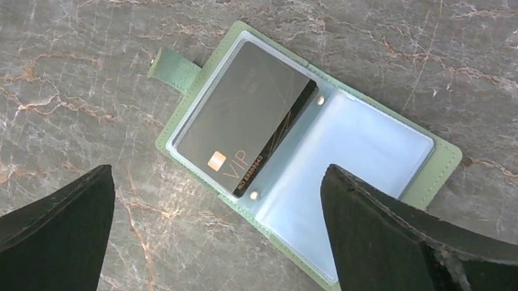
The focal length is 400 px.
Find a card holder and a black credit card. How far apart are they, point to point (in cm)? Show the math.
Card holder: at (296, 236), depth ≈ 23.0 cm
Black credit card: at (251, 108), depth ≈ 24.8 cm
Gap in the image plane ≈ 8.0 cm
Depth gap = 24.8 − 23.0 = 1.8 cm
Total distance = √(gap in the image plane² + depth gap²) = √(8.0² + 1.8²) = 8.2 cm
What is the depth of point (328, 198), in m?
0.14
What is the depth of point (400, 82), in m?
0.23
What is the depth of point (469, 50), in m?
0.22
